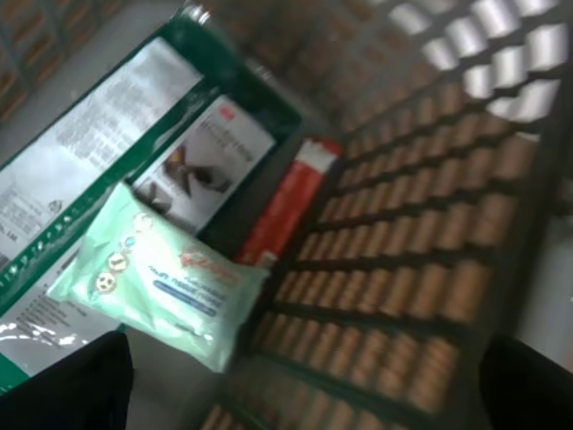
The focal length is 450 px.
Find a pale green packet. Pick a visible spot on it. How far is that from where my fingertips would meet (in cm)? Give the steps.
Where the fingertips would meet: at (298, 356), depth: about 9.5 cm
Pale green packet: at (143, 275), depth: about 30.3 cm
Ahead = object depth - fingertip depth = 30.3 - 9.5 = 20.8 cm
Right of the fingertips: about -10.8 cm
Down from the fingertips: about 1.8 cm
Distance = sqrt(ahead^2 + right^2 + down^2) = sqrt(20.8^2 + (-10.8)^2 + 1.8^2) = 23.5 cm
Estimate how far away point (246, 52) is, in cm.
38.7
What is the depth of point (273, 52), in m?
0.38
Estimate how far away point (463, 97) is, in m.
0.28
